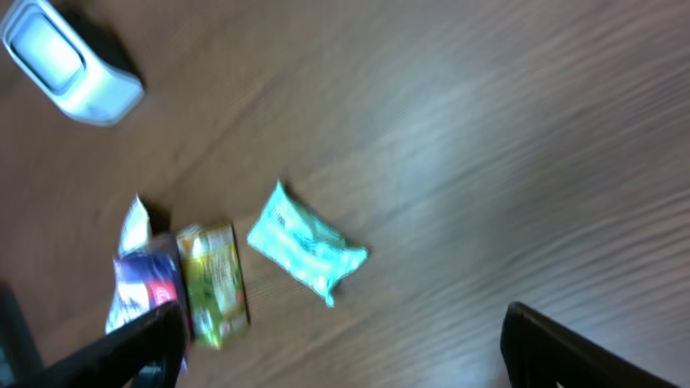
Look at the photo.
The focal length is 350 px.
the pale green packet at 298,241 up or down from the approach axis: Down.
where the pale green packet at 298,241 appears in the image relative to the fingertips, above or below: Above.
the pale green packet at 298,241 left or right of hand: Left.
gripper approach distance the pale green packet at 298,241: 24.6 centimetres.
